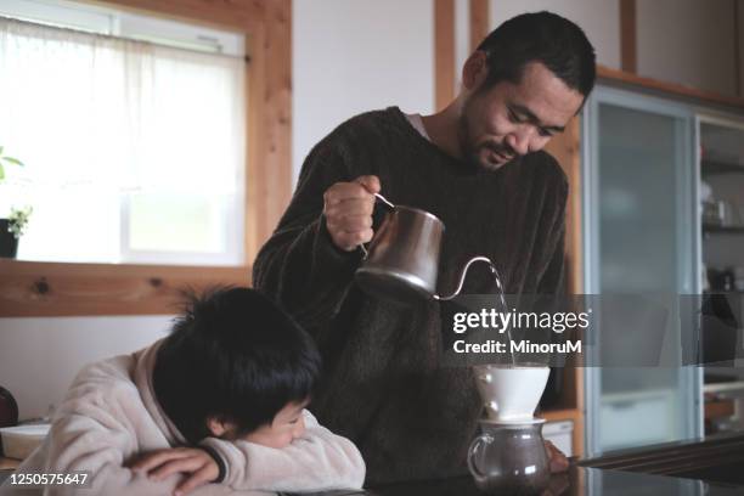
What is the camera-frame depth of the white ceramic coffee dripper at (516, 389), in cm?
98.8
